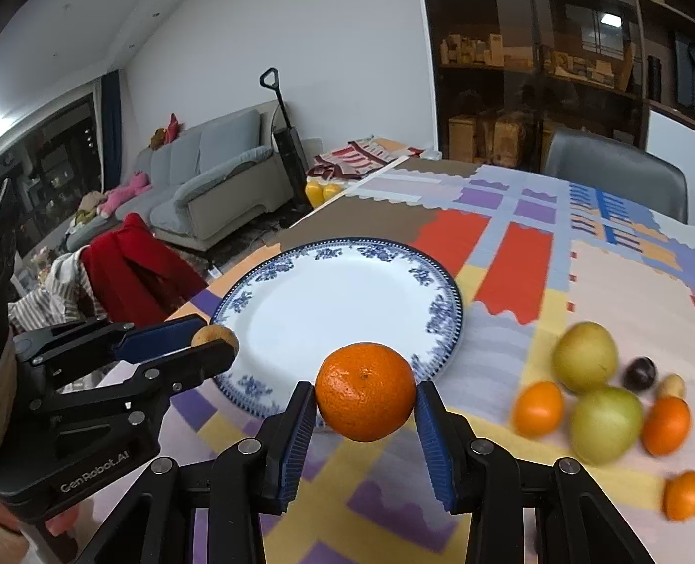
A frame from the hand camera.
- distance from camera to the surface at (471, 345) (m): 0.210
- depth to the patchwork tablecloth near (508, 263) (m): 0.282
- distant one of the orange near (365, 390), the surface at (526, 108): surface at (526, 108)
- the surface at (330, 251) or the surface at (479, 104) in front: surface at (330, 251)
